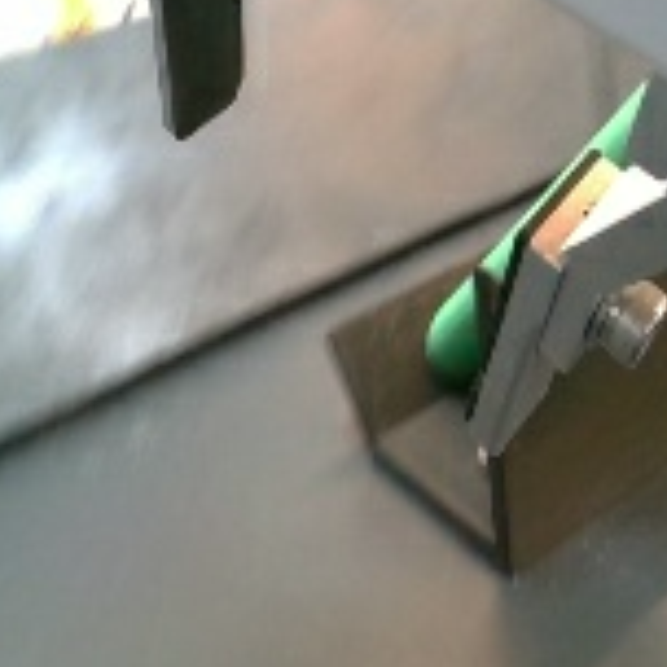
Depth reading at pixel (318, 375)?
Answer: Relative to the camera, pixel (318, 375) sits at a depth of 0.350 metres.
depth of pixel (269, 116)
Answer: The estimated depth of pixel (269, 116) from the camera is 0.464 metres.
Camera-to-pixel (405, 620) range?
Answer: Pixel (405, 620) is at a depth of 0.207 metres.
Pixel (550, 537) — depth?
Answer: In camera coordinates, pixel (550, 537) has a depth of 0.219 metres.
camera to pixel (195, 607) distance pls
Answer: The depth at pixel (195, 607) is 0.230 metres.
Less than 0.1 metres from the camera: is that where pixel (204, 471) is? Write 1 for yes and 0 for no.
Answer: 0
